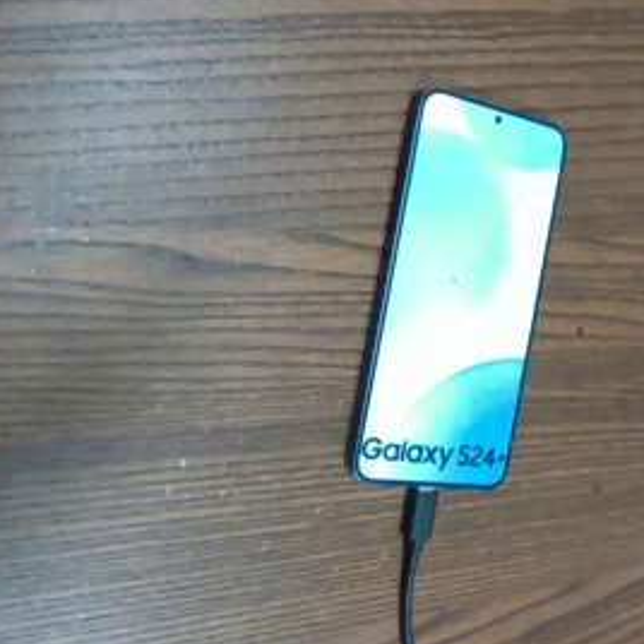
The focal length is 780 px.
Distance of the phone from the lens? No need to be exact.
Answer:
0.32m
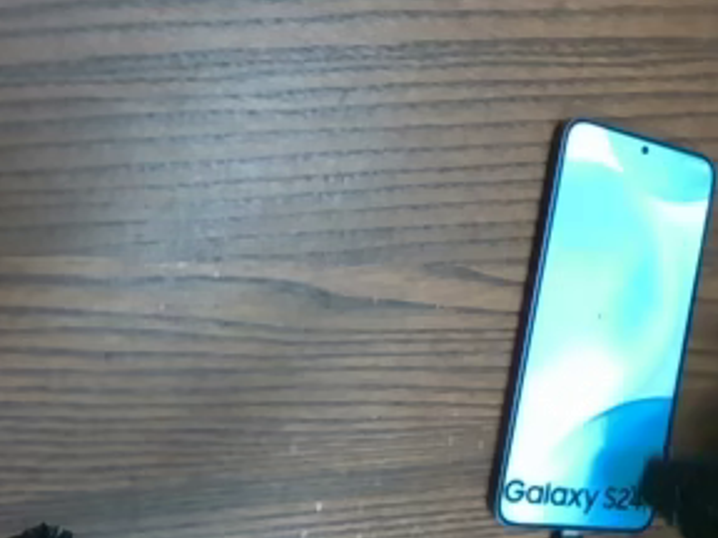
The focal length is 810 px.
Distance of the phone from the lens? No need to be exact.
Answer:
0.32m
